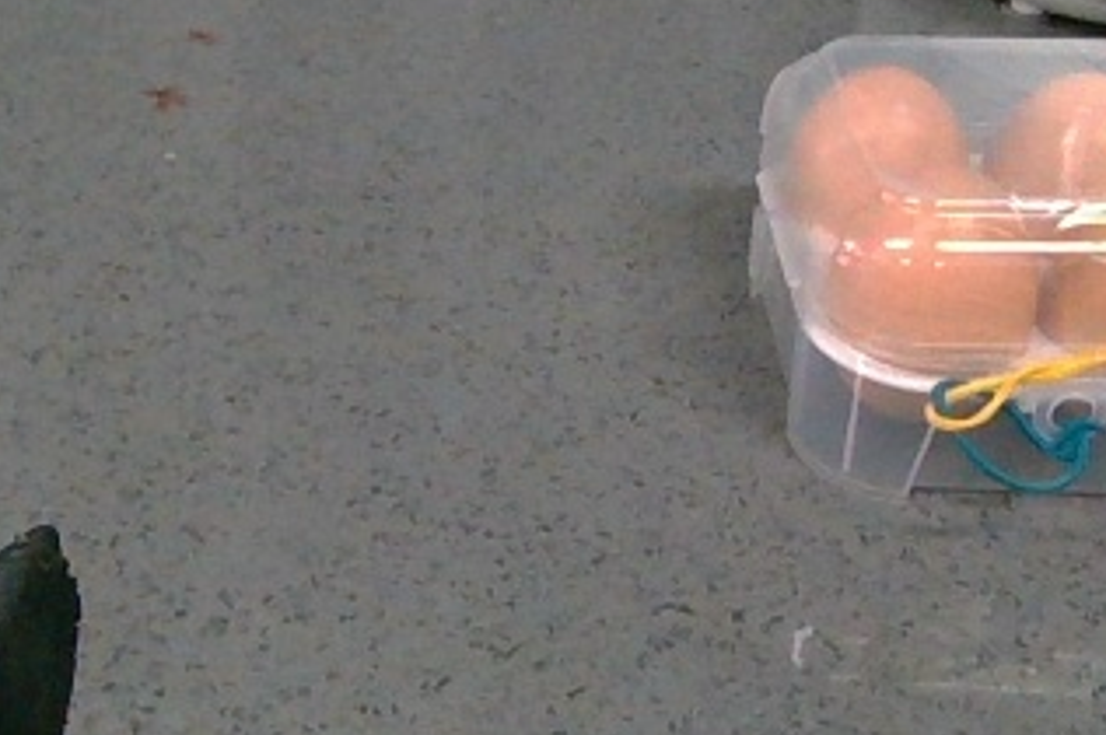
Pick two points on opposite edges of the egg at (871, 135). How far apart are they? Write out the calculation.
Real size ≈ 4.1 cm
Edge pixels: (782, 177), (947, 101)
Size in the image = √((947 − 782)² + (177 − 101)²) = 182 px
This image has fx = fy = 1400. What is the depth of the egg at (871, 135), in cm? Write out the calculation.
Depth = focal length × real size / size in the image = 1400 × 4.1 / 182 = 31.5 cm
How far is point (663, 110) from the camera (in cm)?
44.0
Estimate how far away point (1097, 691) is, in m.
0.244
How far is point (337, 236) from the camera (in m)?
0.366
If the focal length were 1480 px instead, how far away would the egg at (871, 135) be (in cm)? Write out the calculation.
Depth = focal length × real size / size in the image = 1480 × 4.1 / 182 = 33.3 cm
